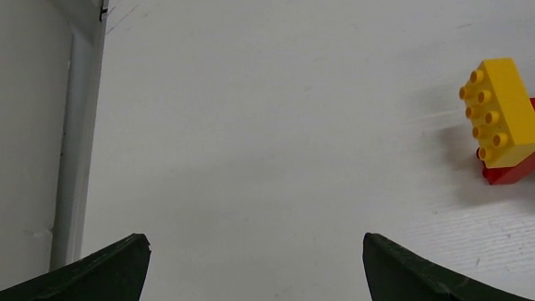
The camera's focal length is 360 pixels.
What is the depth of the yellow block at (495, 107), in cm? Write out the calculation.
Actual size ~ 6.8 cm
Edges: (479, 65), (518, 163)
Size in the image = sqrt((518 - 479)**2 + (163 - 65)**2) = 105 px
Depth = focal length * actual size / size in the image = 360 * 6.8 / 105 = 23.3 cm
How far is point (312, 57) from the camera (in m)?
0.357
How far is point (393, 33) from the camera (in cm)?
33.9
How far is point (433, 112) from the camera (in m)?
0.301
